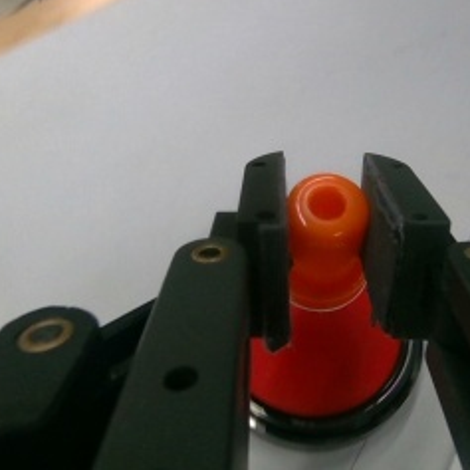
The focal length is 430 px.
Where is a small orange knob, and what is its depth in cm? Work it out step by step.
Location: (326, 199)
Edge pixels: (328, 175), (328, 310)
Apparent span = 310 - 175 = 135 px
Real span ~ 3.4 cm
Depth = focal length * real span / apparent span = 430 * 3.4 / 135 = 10.8 cm
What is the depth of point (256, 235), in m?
0.080
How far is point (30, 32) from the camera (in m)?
0.320
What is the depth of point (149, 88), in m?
0.240
